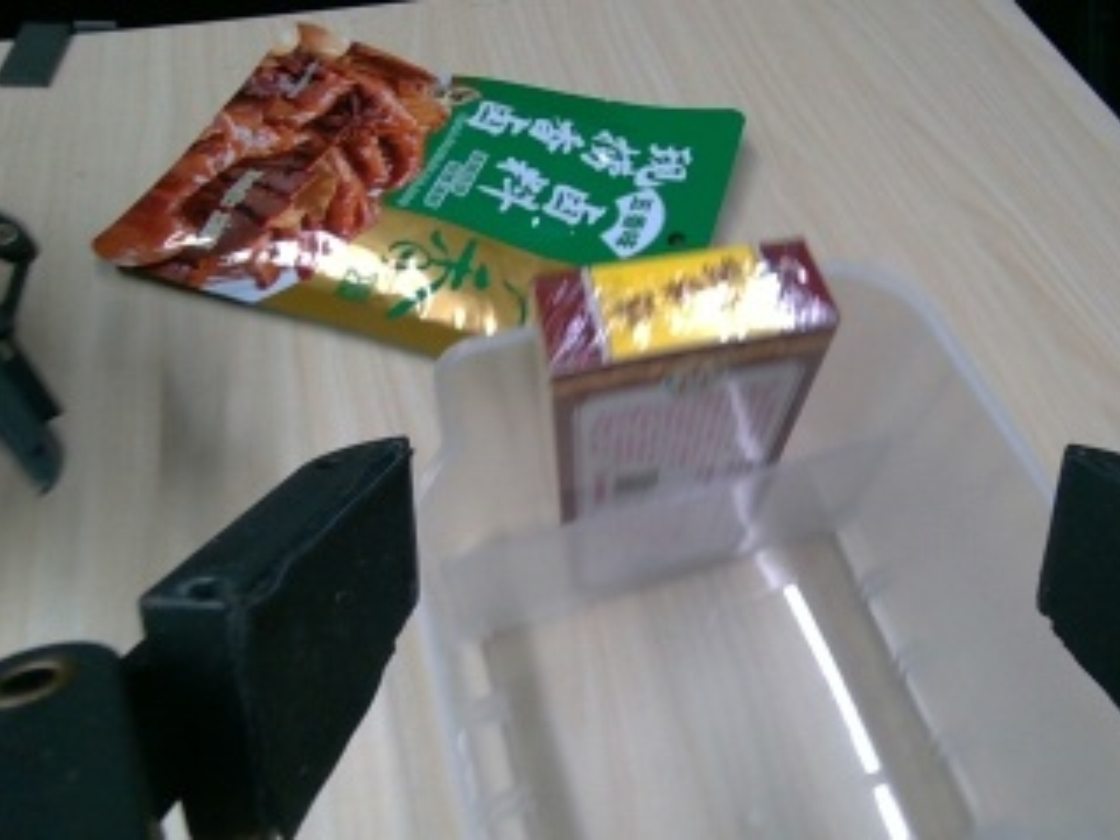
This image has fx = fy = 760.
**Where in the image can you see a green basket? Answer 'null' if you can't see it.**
null

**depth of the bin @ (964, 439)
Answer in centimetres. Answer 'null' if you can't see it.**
Its depth is about 19.7 cm.

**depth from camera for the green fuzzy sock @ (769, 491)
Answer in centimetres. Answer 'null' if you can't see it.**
null

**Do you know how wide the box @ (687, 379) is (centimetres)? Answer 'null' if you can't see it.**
Roughly 5.9 cm.

